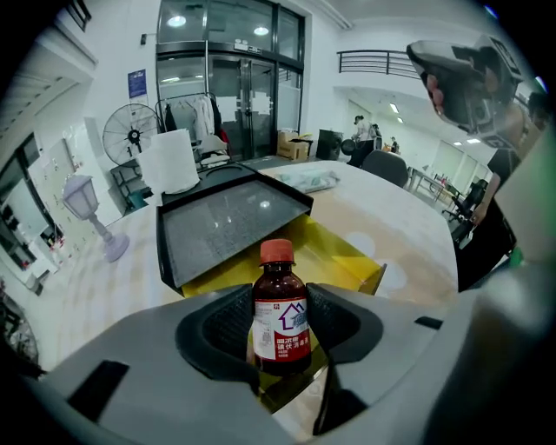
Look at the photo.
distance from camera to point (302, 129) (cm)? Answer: Around 365.3 cm
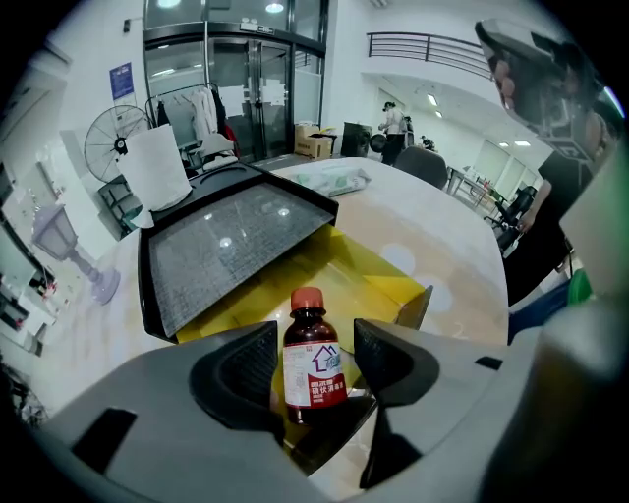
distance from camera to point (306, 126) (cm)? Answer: Around 274.8 cm
